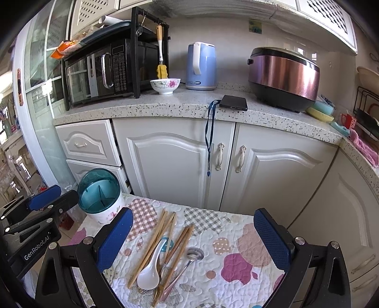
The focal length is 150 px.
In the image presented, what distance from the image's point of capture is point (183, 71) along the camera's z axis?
2.333ft

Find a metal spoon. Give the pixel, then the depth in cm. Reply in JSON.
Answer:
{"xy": [189, 258], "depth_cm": 29.3}

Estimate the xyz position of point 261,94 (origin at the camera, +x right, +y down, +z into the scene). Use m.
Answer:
(0.262, -0.275, 0.450)

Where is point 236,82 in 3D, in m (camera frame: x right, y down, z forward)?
(0.257, -0.485, 0.690)

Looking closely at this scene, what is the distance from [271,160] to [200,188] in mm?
295

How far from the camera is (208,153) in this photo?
454 millimetres

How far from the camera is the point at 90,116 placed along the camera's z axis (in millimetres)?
452

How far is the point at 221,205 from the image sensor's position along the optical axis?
2.098 feet

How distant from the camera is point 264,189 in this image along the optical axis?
0.53m

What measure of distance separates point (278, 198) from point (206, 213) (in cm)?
37.1

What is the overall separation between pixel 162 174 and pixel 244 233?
384 mm

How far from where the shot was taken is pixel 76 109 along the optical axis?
0.52 metres

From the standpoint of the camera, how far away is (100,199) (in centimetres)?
32.8

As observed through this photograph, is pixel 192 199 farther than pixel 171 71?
No

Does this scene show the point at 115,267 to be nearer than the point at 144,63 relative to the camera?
Yes

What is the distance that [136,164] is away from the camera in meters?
0.58

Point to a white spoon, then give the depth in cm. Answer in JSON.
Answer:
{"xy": [149, 272], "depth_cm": 24.7}

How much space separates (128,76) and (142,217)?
50.5cm

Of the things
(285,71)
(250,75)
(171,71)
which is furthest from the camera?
(171,71)
